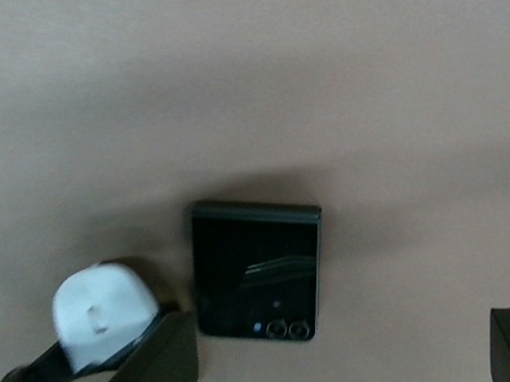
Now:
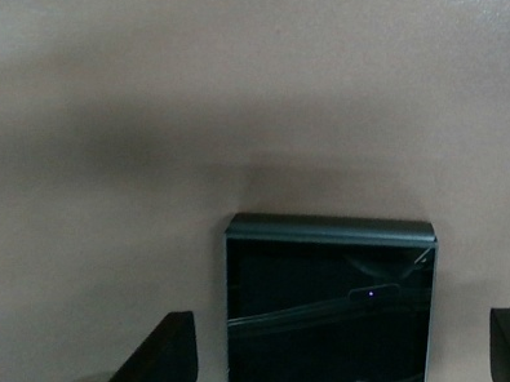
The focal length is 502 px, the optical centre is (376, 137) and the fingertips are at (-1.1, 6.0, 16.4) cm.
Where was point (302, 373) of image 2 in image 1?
[241, 297]
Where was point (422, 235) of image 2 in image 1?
[312, 214]
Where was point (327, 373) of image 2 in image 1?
[256, 298]
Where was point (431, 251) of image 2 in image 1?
[315, 225]
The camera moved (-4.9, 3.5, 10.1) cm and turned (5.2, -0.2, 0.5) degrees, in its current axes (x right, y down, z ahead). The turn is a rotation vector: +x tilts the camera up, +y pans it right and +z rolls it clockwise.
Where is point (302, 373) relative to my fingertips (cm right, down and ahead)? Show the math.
Same point in image 1: (241, 297)
Lens distortion: small
Without the rotation = (241, 297) rotated by (-5.2, 0.2, -0.5) degrees = (240, 350)
Disparity in x = 240 - 302 = -62 px
Pixels from centre = 240 - 376 = -136 px
Depth = (focal length · move right - pixels from centre · move ahead) / disparity = (502 · (-4.9) - (-136) · 10.1) / (-62) = (-2459.8 - (-1373.6)) / (-62) = -1086.2 / (-62) = 17.5 cm
Right of the camera = (x - centre x) · depth / focal length = (302 - 376) · 17.5 / 502 = -2.6 cm
Down from the camera = (y - centre y) · depth / focal length = (373 - 137) · 17.5 / 502 = 8.2 cm
From the fingertips = (right, down, depth) - fingertips = (-2.6, 8.2, 17.5) - (-1.1, 6.0, 16.4) = (-1.5, 2.2, 1.1) cm
Between the fingers? no
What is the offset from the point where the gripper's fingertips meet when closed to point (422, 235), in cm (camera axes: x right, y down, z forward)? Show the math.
Same point in image 1: (312, 214)
Lens distortion: small
Without the rotation = (312, 214) rotated by (-5.2, 0.2, -0.5) degrees = (314, 262)
Disparity in x = 314 - 422 = -108 px
Pixels from centre = 314 - 376 = -62 px
Depth = (focal length · move right - pixels from centre · move ahead) / disparity = (502 · (-4.9) - (-62) · 10.1) / (-108) = (-2459.8 - (-626.2)) / (-108) = -1833.6 / (-108) = 17.0 cm
Right of the camera = (x - centre x) · depth / focal length = (422 - 376) · 17.0 / 502 = 1.6 cm
Down from the camera = (y - centre y) · depth / focal length = (235 - 137) · 17.0 / 502 = 3.3 cm
From the fingertips = (right, down, depth) - fingertips = (1.6, 3.3, 17.0) - (-1.1, 6.0, 16.4) = (2.7, -2.7, 0.6) cm
Between the fingers? no
